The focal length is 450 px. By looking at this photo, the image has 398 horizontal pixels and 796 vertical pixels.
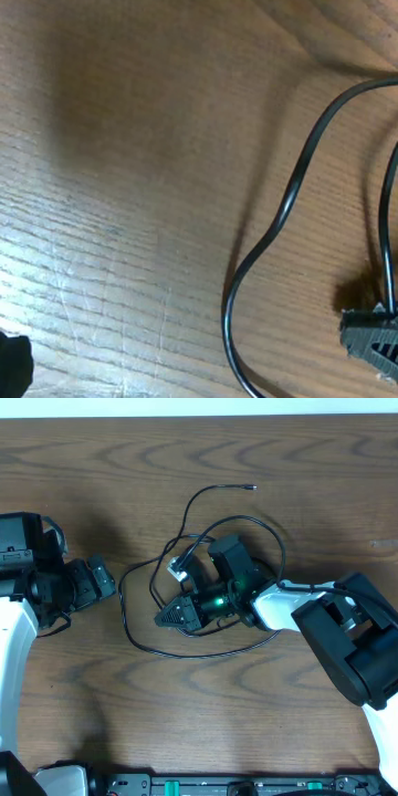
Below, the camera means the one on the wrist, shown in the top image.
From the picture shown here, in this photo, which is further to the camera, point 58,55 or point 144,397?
point 144,397

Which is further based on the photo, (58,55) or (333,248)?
(333,248)

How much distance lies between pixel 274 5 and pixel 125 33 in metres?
0.070

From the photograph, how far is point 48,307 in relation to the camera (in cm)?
20.6

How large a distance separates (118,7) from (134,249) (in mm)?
105

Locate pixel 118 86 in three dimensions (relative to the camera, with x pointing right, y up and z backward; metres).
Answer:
(-0.034, 0.048, -0.197)

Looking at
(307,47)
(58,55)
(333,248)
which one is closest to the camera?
(58,55)

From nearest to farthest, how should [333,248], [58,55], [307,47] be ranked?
1. [58,55]
2. [307,47]
3. [333,248]

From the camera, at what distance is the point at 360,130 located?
22.5 centimetres

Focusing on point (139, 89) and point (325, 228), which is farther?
point (325, 228)

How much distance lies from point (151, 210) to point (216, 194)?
1.24 inches

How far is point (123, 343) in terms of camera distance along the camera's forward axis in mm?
217

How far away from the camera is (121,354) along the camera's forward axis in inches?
8.55

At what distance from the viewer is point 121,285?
0.211 meters

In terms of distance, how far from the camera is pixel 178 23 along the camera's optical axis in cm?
19.8

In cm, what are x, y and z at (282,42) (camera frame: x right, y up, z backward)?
(4.0, 7.4, -20.8)

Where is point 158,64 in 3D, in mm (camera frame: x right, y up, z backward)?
(-17, 59, -199)

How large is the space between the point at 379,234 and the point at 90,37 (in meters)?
0.172

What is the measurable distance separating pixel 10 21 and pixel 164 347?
6.27 inches

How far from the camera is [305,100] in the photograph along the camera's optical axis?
216mm

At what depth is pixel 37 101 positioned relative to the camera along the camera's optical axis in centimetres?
19.1

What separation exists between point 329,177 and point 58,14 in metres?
0.144

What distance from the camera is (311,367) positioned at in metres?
0.241
